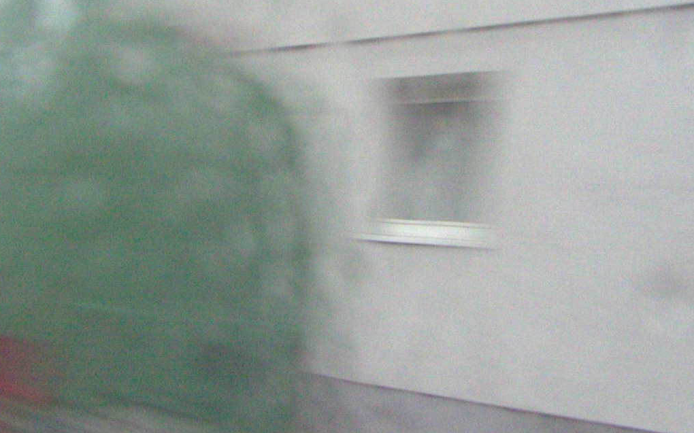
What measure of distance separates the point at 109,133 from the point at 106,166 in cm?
10

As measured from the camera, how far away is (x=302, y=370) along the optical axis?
2917 mm

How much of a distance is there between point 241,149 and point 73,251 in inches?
36.5

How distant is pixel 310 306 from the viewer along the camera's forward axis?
9.88 feet

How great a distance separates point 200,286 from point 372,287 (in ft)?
10.2

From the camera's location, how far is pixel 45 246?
69.7 inches

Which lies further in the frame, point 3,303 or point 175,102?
point 175,102

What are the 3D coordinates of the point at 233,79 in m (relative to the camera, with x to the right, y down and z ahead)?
(-0.44, -0.50, 2.60)

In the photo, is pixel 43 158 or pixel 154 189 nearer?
pixel 43 158

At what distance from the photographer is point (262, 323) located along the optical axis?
8.74 ft

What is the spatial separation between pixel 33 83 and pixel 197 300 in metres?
0.87

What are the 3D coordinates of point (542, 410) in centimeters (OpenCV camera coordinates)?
(134, 129, 472)

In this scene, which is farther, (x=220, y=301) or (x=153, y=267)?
(x=220, y=301)

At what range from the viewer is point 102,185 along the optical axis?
1.96 metres

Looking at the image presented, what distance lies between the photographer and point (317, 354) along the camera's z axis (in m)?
3.04

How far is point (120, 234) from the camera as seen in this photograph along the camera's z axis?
2.04m

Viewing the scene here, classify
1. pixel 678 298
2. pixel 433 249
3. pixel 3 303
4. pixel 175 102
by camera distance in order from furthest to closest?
pixel 433 249 > pixel 678 298 > pixel 175 102 > pixel 3 303

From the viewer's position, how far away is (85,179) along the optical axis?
1.92m

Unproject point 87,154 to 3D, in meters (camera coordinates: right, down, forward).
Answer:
(-0.77, -0.18, 1.94)

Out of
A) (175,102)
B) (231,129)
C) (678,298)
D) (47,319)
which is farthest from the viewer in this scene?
(678,298)

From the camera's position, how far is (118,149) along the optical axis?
6.77ft

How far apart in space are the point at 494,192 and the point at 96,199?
3.59m

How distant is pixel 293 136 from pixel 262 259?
583 millimetres
